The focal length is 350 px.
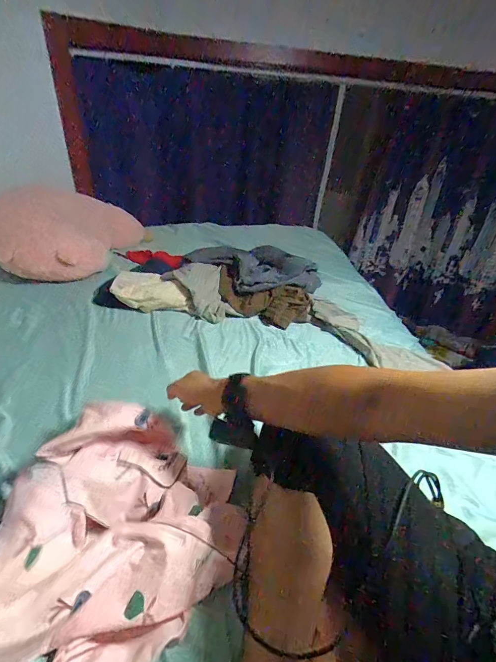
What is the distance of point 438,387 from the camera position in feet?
1.174

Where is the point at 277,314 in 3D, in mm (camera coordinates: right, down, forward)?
(86, -47, 1007)

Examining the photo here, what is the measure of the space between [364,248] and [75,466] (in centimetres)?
197.1

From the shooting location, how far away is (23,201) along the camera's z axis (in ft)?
3.409

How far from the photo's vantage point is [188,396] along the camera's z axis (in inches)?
22.28

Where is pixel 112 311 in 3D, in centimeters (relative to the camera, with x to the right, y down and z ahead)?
(-38.0, -5.6, 98.7)

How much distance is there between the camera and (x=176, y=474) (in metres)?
0.549

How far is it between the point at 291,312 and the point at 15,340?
70.4 centimetres

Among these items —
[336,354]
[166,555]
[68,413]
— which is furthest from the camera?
[336,354]

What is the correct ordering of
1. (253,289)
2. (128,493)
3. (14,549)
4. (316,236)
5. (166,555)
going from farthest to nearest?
1. (316,236)
2. (253,289)
3. (128,493)
4. (166,555)
5. (14,549)

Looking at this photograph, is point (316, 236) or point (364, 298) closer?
point (364, 298)

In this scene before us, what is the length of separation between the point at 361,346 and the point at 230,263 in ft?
1.488

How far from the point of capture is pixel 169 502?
51.7 centimetres

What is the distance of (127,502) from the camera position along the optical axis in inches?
20.04

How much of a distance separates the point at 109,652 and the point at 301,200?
1.523 metres

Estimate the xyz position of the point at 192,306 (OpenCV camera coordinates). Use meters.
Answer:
(-0.154, -0.070, 0.983)

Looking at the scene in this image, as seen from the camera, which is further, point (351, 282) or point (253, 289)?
point (351, 282)

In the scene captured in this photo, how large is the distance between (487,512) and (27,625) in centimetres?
68.7

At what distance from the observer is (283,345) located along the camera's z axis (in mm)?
938

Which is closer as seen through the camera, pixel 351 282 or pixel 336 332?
pixel 336 332

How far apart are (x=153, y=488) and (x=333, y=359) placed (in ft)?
1.792

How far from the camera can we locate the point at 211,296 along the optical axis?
1.011 metres

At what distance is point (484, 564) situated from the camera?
0.437m
